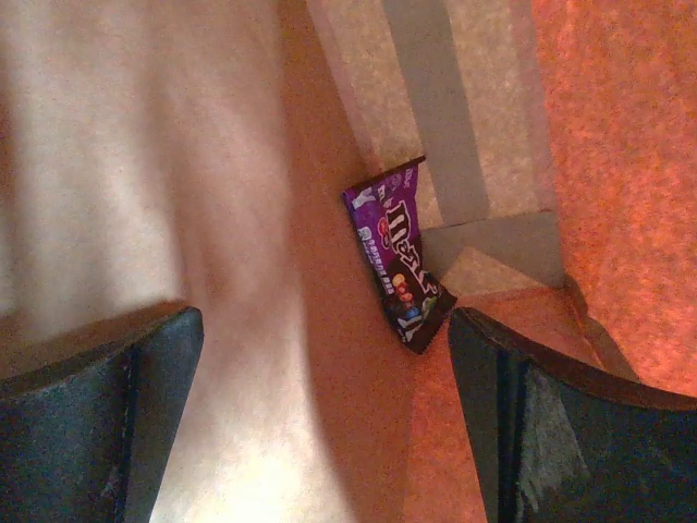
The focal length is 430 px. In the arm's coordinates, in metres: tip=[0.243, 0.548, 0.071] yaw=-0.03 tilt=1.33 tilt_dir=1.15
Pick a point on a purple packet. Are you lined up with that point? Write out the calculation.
Purple packet: at (381, 204)
Where the gripper would land if it went straight down: (243, 320)
Offset right in the image ≈ 0.099 m
Offset up in the image ≈ 0.079 m
Image right, in the arm's axes = (cos(yaw), sin(yaw)) = (cos(-0.03), sin(-0.03)) = (1.000, -0.030)
Image up, in the arm's axes = (-sin(yaw), cos(yaw)) = (0.030, 1.000)
Move = offset right · image right + offset up · image up = 0.099 · (1.000, -0.030) + 0.079 · (0.030, 1.000) = (0.101, 0.076) m
Goal = tip + move = (0.243, 0.548) + (0.101, 0.076) = (0.344, 0.624) m
Distance to move = √(0.101² + 0.076²) = 0.126 m
Lined up (within 0.02 m)? 0.126 ≥ 0.02, so no
